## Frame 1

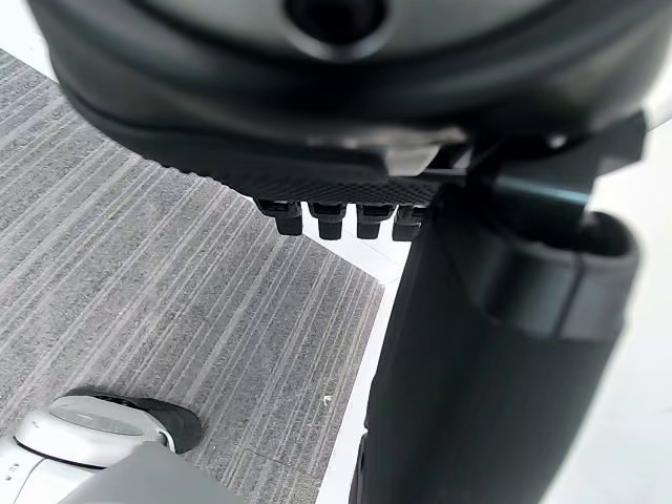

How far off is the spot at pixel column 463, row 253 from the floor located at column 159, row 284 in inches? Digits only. 24.5
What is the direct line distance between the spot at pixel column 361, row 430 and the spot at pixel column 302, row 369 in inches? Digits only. 6.2
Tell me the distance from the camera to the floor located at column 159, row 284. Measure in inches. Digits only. 22.0
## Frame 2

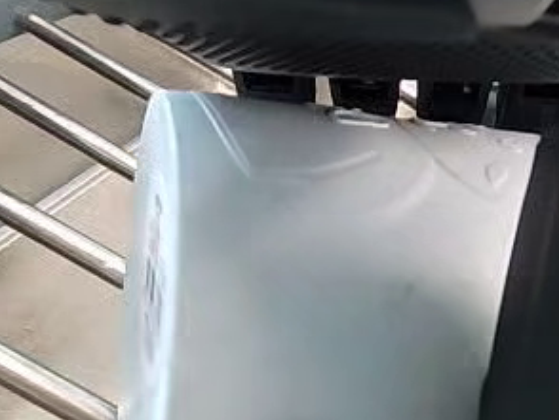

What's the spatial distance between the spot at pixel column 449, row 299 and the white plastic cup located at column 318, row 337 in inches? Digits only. 0.8
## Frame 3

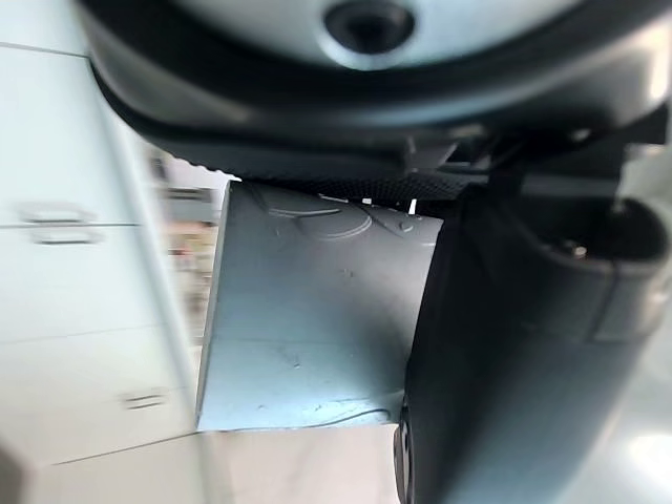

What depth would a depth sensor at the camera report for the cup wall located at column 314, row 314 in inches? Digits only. 3.2
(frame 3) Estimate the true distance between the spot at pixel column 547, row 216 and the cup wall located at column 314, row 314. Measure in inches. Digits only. 2.2
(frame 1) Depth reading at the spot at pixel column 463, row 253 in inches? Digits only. 1.9
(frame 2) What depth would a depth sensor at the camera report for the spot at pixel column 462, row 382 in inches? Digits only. 3.1
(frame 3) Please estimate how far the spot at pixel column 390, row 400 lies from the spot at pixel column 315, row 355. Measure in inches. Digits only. 1.0
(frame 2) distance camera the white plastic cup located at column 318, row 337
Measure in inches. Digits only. 3.0
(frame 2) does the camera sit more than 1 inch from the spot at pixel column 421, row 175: Yes
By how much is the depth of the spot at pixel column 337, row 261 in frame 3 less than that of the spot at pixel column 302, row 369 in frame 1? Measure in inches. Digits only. 21.2
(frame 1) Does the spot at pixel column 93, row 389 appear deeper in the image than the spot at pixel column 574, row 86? Yes
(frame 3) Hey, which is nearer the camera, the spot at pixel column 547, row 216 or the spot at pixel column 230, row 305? spot at pixel column 547, row 216
